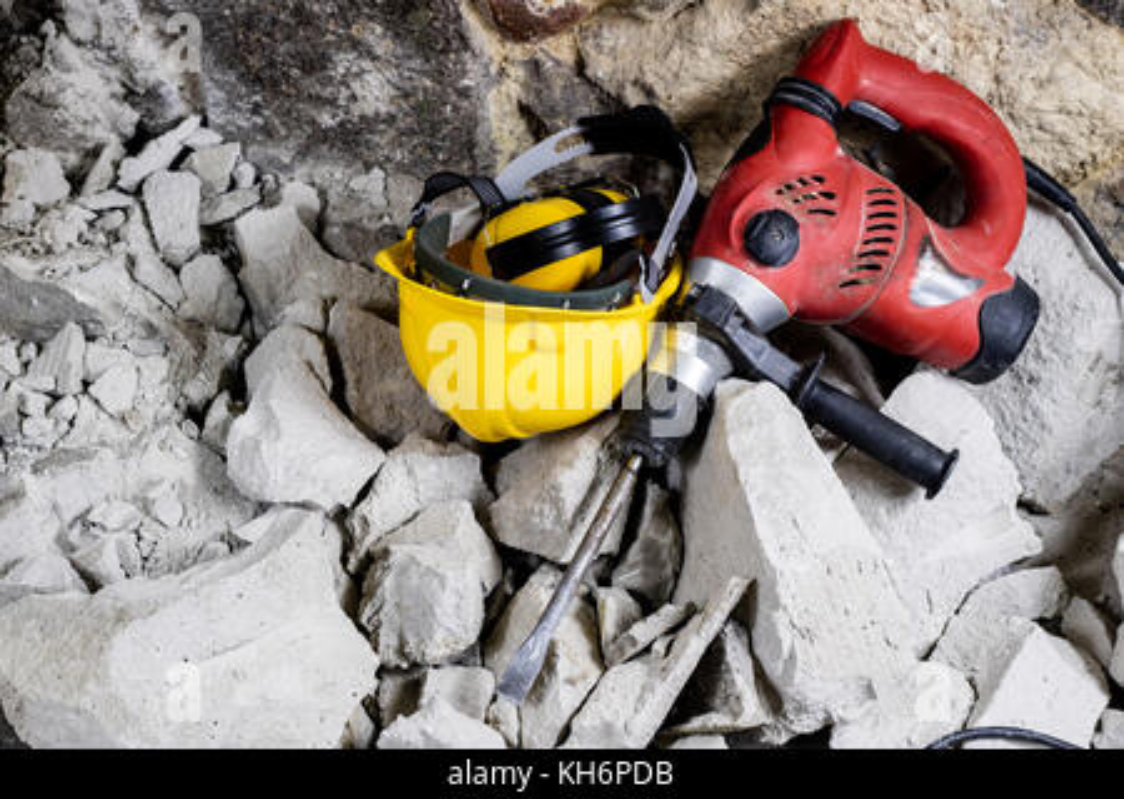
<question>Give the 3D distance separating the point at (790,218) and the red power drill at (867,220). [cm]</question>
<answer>7 centimetres.</answer>
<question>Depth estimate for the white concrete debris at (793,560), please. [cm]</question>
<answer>115 centimetres.</answer>
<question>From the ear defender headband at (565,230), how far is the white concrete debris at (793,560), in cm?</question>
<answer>30 centimetres.</answer>
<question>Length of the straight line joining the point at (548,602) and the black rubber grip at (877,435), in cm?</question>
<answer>29 centimetres.</answer>
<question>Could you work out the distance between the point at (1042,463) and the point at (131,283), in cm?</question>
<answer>80 centimetres.</answer>
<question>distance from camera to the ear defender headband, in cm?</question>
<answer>121 centimetres.</answer>
